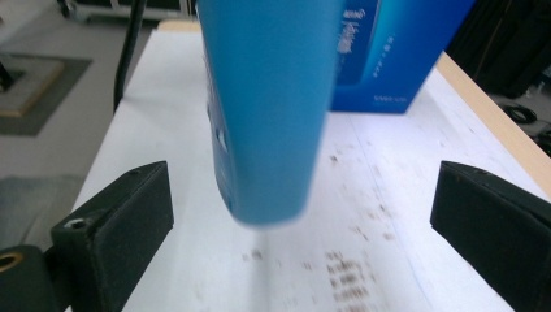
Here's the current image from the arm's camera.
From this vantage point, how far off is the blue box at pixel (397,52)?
32.5 cm

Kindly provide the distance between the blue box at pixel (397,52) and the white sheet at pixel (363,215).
19.1 cm

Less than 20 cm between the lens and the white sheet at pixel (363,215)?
no

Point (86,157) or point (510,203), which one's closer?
point (510,203)

